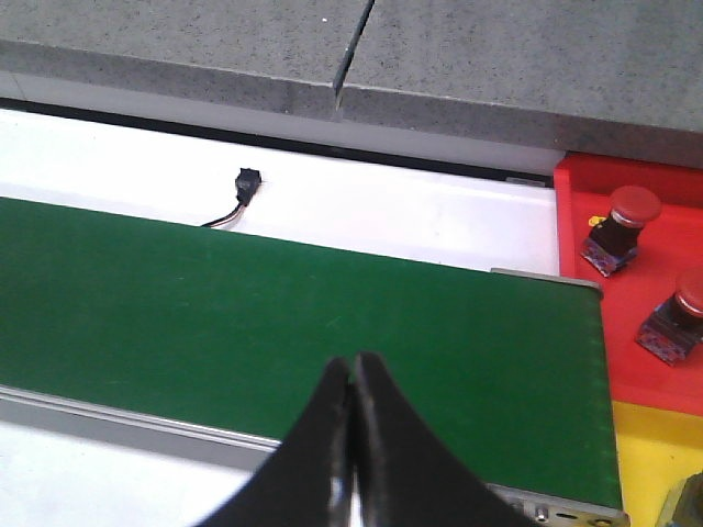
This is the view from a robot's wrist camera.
Which side edge, left or right, would the red tray located at <582, 253> leave the frame through if it took the shortest horizontal path out? -> Right
Splitting the image down the middle and listing items per half, on which half's list, left or right, does the red tray located at <582, 253> appear? -> Right
